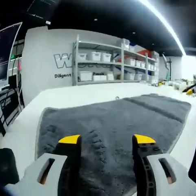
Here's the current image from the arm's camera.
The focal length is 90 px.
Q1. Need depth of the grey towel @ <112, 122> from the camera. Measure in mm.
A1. Approximately 234 mm.

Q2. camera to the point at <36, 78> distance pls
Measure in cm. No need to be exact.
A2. Approximately 211 cm.

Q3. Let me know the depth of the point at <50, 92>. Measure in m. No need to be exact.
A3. Approximately 0.72 m.

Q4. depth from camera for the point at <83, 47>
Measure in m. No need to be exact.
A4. Approximately 2.41 m.

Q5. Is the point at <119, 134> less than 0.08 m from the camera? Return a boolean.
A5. False

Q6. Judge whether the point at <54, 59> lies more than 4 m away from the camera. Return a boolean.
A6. False

